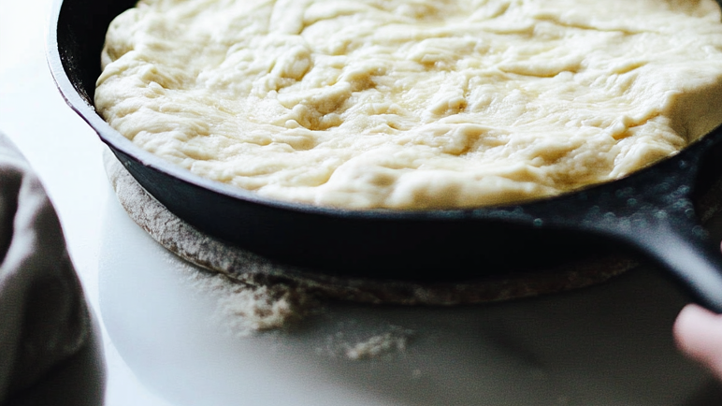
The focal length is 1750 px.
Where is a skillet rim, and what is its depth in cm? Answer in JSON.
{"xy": [442, 217], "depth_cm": 56.0}
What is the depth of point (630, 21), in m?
0.71
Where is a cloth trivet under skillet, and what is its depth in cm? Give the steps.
Position in the image: (361, 286)
Edge pixels: (135, 221), (717, 210)
Size in pixels = sqrt((717 - 135)**2 + (221 - 210)**2) = 582 px
True size ~ 20.5 cm
Depth = focal length * true size / size in pixels = 1750 * 20.5 / 582 = 61.6 cm
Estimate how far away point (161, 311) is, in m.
0.62
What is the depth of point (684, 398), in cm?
58.3
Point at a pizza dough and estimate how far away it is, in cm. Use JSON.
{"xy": [417, 63], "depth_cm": 68.4}
